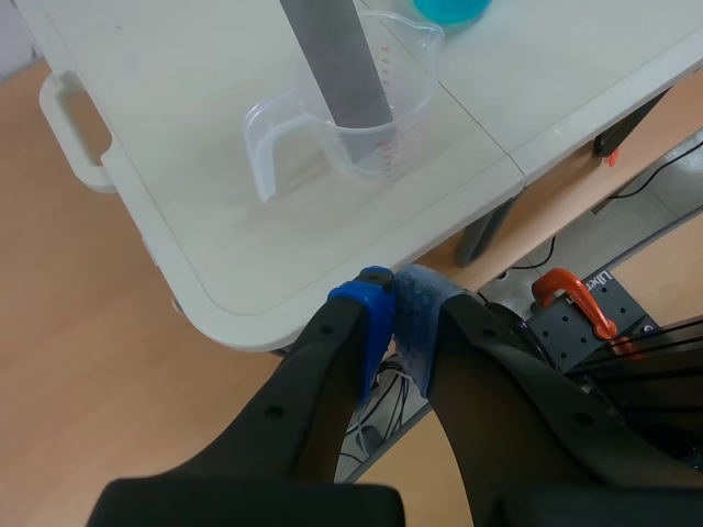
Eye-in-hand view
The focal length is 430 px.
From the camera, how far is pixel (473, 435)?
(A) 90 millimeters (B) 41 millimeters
A
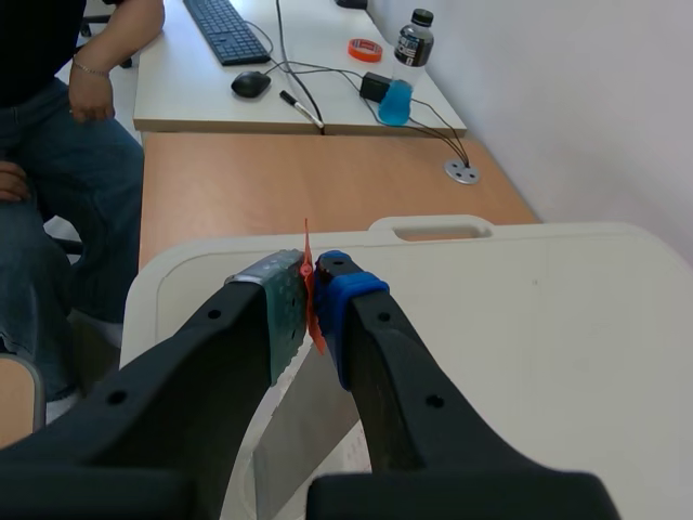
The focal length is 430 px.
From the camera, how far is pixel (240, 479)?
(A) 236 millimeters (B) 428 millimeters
A
